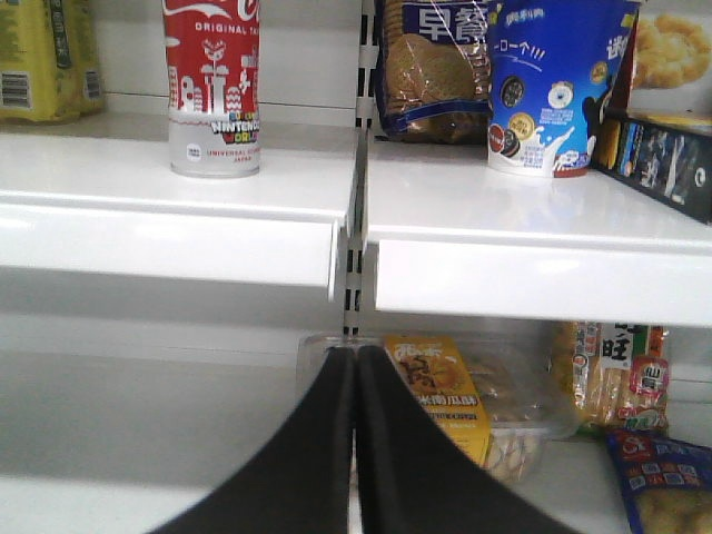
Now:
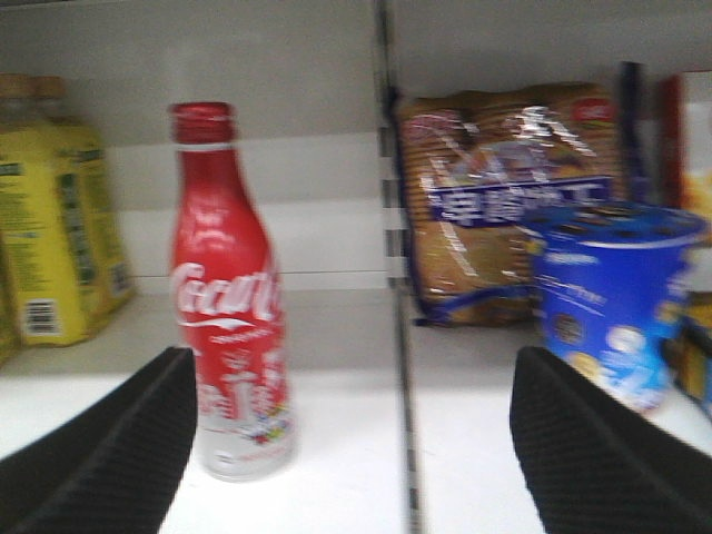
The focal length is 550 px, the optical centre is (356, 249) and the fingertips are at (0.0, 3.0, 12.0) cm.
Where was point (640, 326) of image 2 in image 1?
[573, 82]
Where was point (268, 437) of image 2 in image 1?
[236, 139]
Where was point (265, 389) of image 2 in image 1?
[239, 93]
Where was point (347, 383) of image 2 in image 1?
[309, 155]
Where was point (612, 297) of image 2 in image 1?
[551, 52]
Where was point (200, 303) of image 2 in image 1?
out of view
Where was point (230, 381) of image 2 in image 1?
[207, 72]
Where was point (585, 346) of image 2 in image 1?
[524, 105]
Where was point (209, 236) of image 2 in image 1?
out of view
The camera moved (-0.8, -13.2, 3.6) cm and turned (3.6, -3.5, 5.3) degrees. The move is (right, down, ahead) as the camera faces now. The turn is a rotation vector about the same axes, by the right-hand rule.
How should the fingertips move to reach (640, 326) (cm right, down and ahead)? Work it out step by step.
Same point in image 1: (573, 82)
Lens distortion: small
Without the rotation = (573, 82) rotated by (-3.6, 3.5, -5.3) degrees = (593, 94)
Shift in y = 94 - 326 = -232 px
Pixels from centre = 94 - 249 = -155 px
Depth = (focal length * move down - pixels from centre * move ahead) / shift = (550 * (-13.2) - (-155) * 3.6) / (-232) = (-7260 - (-558)) / (-232) = -6702 / (-232) = 28.9 cm
Right of the camera: about 14.7 cm
Down from the camera: about 4.0 cm
Offset = (right, down, depth) - fingertips = (14.7, 4.0, 28.9) - (0.0, 3.0, 12.0) = (14.7, 1.0, 16.9) cm
Between the fingers? no
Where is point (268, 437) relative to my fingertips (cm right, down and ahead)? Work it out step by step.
Same point in image 1: (236, 139)
Lens distortion: small
Without the rotation = (236, 139) rotated by (-3.6, 3.5, -5.3) degrees = (264, 185)
Shift in y = 185 - 437 = -252 px
Pixels from centre = 185 - 249 = -64 px
Depth = (focal length * move down - pixels from centre * move ahead) / shift = (550 * (-13.2) - (-64) * 3.6) / (-252) = (-7260 - (-230.4)) / (-252) = -7029.6 / (-252) = 27.9 cm
Right of the camera = (x - centre x) * depth / focal length = (268 - 356) * 27.9 / 550 = -4.5 cm
Down from the camera = (y - centre y) * depth / focal length = (437 - 249) * 27.9 / 550 = 9.5 cm
Offset = (right, down, depth) - fingertips = (-4.5, 9.5, 27.9) - (0.0, 3.0, 12.0) = (-4.5, 6.5, 15.9) cm
Between the fingers? no
